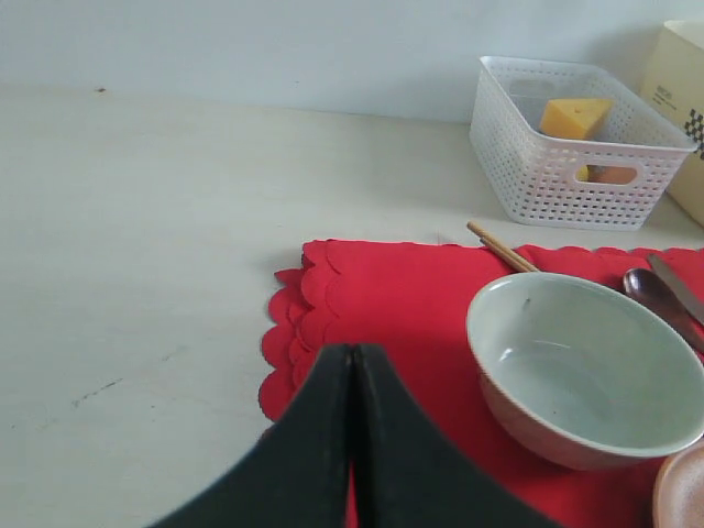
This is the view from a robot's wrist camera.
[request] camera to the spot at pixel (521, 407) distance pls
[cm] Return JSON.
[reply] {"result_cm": 26.1}
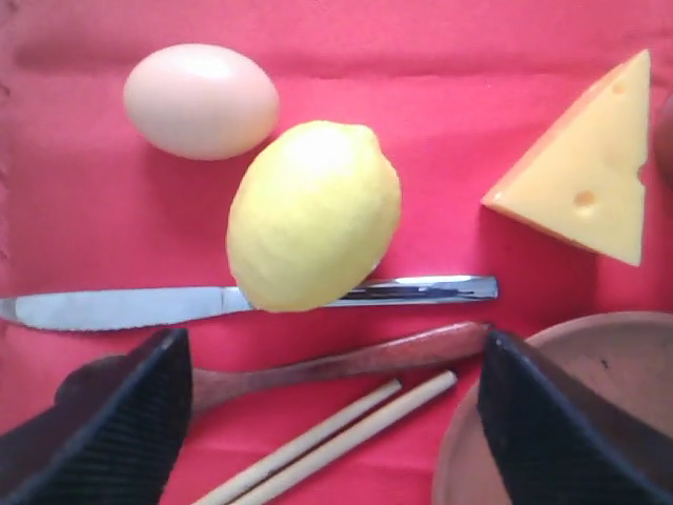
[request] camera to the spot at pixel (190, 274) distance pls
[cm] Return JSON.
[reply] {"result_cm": 21.7}
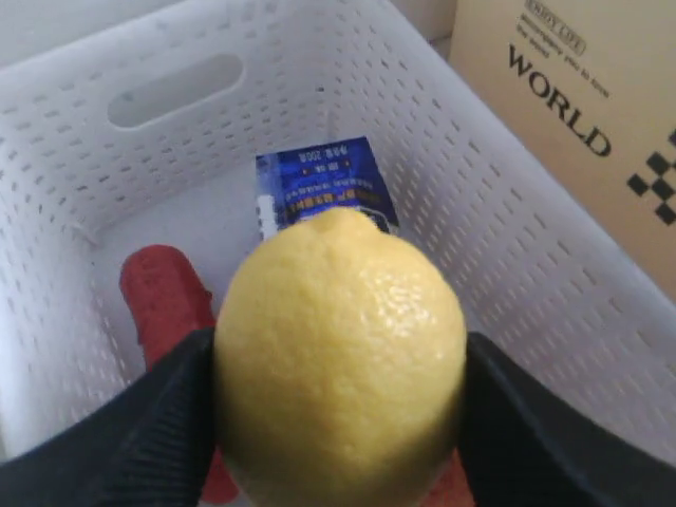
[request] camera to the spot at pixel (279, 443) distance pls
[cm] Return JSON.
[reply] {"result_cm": 9.2}
